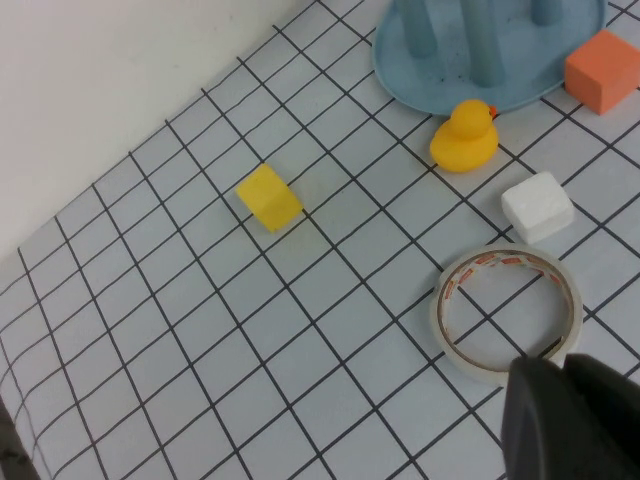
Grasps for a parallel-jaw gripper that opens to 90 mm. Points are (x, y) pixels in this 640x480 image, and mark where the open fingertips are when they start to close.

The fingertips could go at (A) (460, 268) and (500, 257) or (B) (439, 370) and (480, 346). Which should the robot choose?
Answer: B

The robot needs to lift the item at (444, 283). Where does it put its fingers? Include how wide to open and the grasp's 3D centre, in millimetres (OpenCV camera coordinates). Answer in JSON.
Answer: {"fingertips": [[420, 334], [466, 321]], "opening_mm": 32, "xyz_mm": [82, 55, 410]}

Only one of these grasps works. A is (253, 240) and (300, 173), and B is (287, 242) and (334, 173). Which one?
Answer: A

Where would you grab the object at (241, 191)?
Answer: [[248, 226], [300, 183]]

